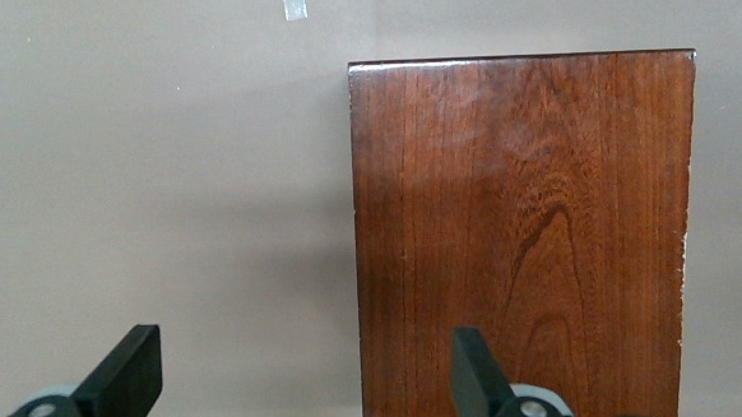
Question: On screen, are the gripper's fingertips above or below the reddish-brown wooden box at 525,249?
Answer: below

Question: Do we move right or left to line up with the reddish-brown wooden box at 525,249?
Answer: right

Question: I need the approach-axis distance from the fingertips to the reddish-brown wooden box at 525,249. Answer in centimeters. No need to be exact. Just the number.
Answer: 21

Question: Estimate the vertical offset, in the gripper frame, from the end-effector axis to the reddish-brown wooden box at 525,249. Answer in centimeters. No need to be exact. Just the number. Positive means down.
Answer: 3

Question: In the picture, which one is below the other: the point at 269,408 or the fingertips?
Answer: the point at 269,408

